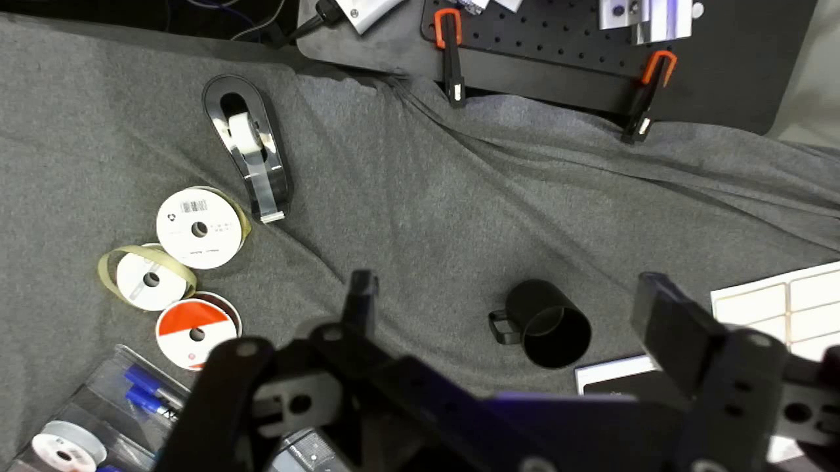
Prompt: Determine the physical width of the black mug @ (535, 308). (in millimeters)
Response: 118 millimeters

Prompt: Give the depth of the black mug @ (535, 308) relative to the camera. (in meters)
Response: 0.580 meters

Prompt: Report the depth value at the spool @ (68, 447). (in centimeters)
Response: 58.9 centimeters

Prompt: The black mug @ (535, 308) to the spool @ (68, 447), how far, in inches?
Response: 23.4 inches

